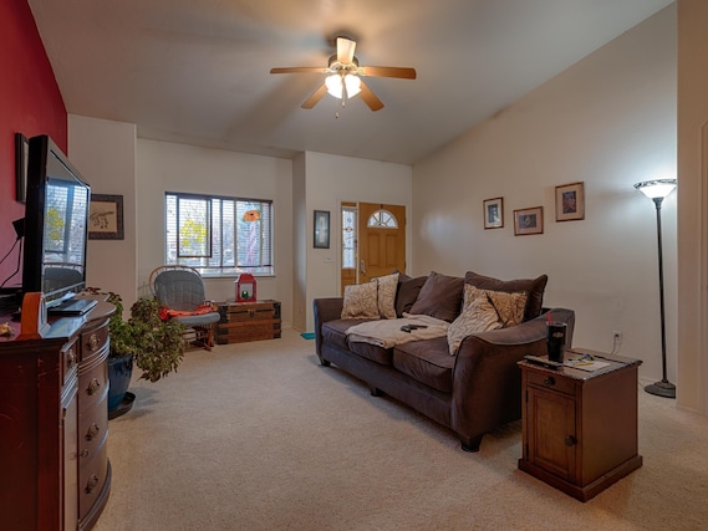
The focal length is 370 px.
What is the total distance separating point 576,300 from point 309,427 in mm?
3144

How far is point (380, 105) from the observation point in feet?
11.7

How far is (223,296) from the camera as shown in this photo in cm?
544

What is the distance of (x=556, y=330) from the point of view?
1.92 meters

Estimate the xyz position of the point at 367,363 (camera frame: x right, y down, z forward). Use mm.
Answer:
(117, 817, 3090)

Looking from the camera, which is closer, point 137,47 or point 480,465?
point 480,465

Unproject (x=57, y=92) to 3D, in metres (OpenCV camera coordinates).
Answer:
(-2.80, -1.64, 3.59)

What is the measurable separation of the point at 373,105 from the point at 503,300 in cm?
218

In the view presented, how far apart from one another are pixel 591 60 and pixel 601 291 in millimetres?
2372

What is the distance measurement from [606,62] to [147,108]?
4.75m

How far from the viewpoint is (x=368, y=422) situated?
2598mm

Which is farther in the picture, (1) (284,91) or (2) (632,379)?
(1) (284,91)

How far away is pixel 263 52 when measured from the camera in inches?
133

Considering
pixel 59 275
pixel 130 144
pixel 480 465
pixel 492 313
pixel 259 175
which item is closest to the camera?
pixel 59 275

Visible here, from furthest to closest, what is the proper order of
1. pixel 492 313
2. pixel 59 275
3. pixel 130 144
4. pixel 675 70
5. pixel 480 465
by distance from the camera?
pixel 130 144 > pixel 675 70 > pixel 492 313 > pixel 480 465 > pixel 59 275

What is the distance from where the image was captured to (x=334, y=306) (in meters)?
3.95

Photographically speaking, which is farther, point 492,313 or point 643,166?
point 643,166

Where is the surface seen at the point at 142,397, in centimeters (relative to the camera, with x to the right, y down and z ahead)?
(-173, 108, 308)

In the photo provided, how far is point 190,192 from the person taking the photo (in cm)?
521

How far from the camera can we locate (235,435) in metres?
2.42

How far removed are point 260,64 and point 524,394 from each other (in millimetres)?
3522

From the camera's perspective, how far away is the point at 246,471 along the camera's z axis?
2.01 meters

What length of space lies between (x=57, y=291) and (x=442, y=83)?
393cm
